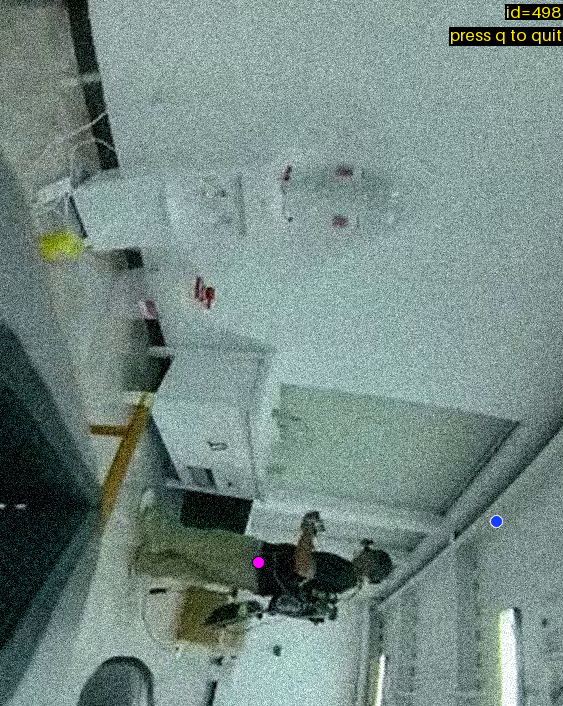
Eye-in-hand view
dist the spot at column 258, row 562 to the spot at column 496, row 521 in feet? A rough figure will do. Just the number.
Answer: 7
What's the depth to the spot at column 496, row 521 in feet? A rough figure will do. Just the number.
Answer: 8
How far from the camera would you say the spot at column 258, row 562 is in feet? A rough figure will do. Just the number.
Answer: 6
